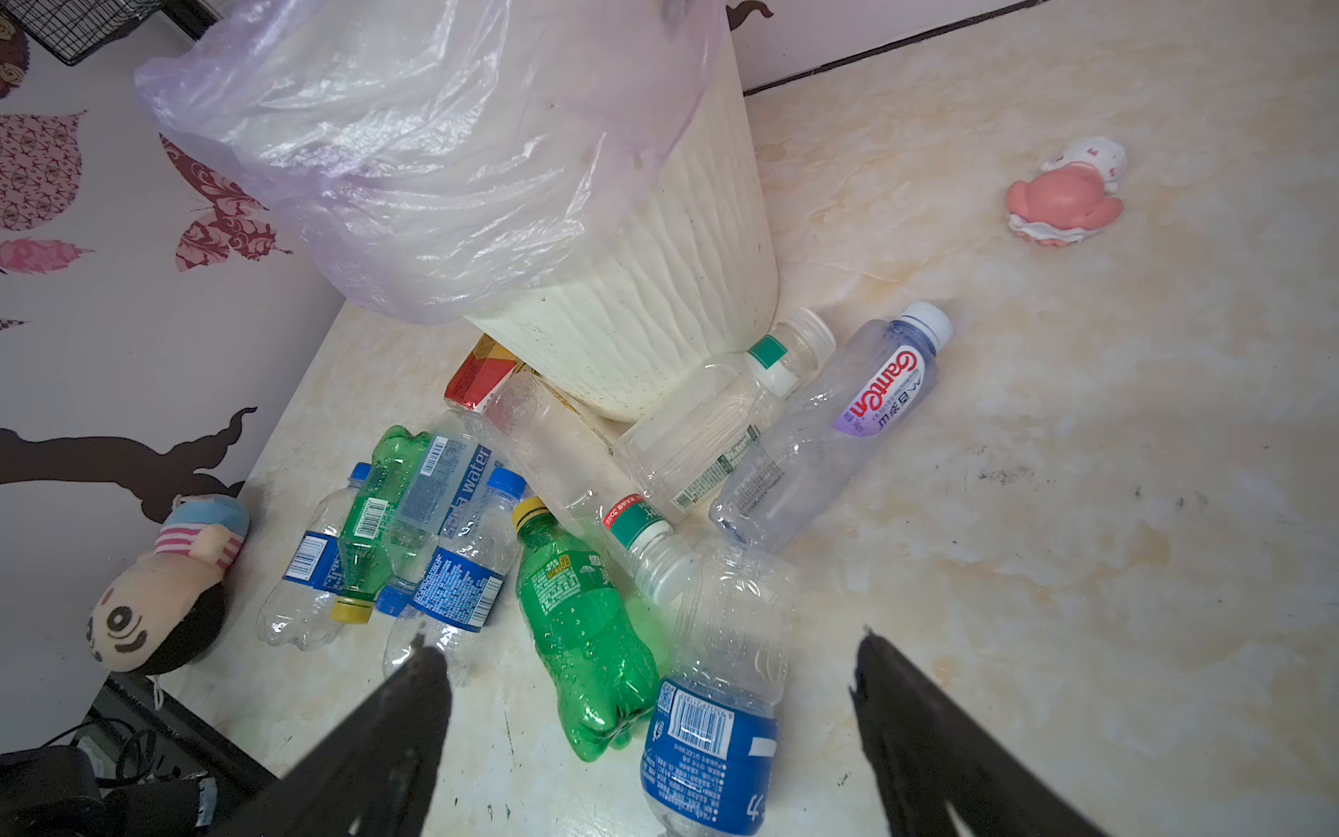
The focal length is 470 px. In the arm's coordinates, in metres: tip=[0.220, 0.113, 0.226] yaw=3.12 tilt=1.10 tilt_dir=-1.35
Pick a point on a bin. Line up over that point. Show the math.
Bin: at (653, 290)
Going straight down, the gripper lands at: (823, 711)
Offset right in the image ≈ -0.037 m
Offset up in the image ≈ 0.187 m
Image right, in the arm's axes = (cos(yaw), sin(yaw)) = (cos(3.12), sin(3.12)) = (-1.000, 0.022)
Image up, in the arm's axes = (-sin(yaw), cos(yaw)) = (-0.022, -1.000)
Move = offset right × image right + offset up × image up = -0.037 × (-1.000, 0.022) + 0.187 × (-0.022, -1.000) = (0.033, -0.188) m
Goal = tip + move = (0.220, 0.113) + (0.033, -0.188) = (0.253, -0.075) m
Distance to move = √(0.033² + (-0.188)²) = 0.191 m
Lined up before the move (within 0.02 m)? 0.191 ≥ 0.02, so no
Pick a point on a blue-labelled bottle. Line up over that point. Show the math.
Blue-labelled bottle: at (710, 724)
Going straight down, the gripper lands at: (823, 711)
Offset right in the image ≈ -0.045 m
Offset up in the image ≈ -0.006 m
Image right, in the arm's axes = (cos(yaw), sin(yaw)) = (cos(3.12), sin(3.12)) = (-1.000, 0.022)
Image up, in the arm's axes = (-sin(yaw), cos(yaw)) = (-0.022, -1.000)
Move = offset right × image right + offset up × image up = -0.045 × (-1.000, 0.022) + (-0.006) × (-0.022, -1.000) = (0.045, 0.005) m
Goal = tip + move = (0.220, 0.113) + (0.045, 0.005) = (0.265, 0.118) m
Distance to move = √(0.045² + 0.005²) = 0.045 m
Lined up before the move (within 0.02 m)? 0.045 ≥ 0.02, so no
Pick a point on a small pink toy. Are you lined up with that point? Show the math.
Small pink toy: at (1062, 196)
Going straight down, the gripper lands at: (823, 711)
Offset right in the image ≈ 0.202 m
Offset up in the image ≈ 0.257 m
Image right, in the arm's axes = (cos(yaw), sin(yaw)) = (cos(3.12), sin(3.12)) = (-1.000, 0.022)
Image up, in the arm's axes = (-sin(yaw), cos(yaw)) = (-0.022, -1.000)
Move = offset right × image right + offset up × image up = 0.202 × (-1.000, 0.022) + 0.257 × (-0.022, -1.000) = (-0.208, -0.253) m
Goal = tip + move = (0.220, 0.113) + (-0.208, -0.253) = (0.012, -0.140) m
Distance to move = √((-0.208)² + (-0.253)²) = 0.328 m
Lined up (within 0.02 m)? 0.328 ≥ 0.02, so no
